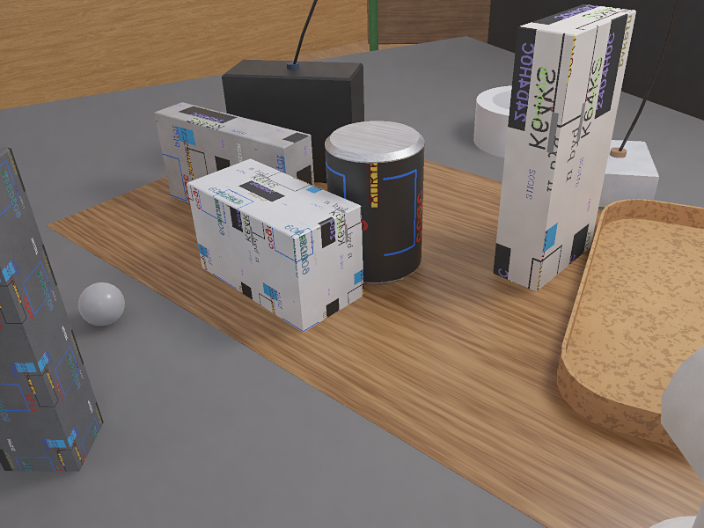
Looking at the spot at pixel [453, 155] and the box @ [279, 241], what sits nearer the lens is the box @ [279, 241].
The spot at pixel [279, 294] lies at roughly 461 mm from the camera.
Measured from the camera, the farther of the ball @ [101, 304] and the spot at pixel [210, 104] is the spot at pixel [210, 104].
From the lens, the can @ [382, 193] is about 460 mm away.
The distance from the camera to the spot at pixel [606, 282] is 495 mm.
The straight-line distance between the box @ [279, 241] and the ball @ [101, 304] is 138 mm.
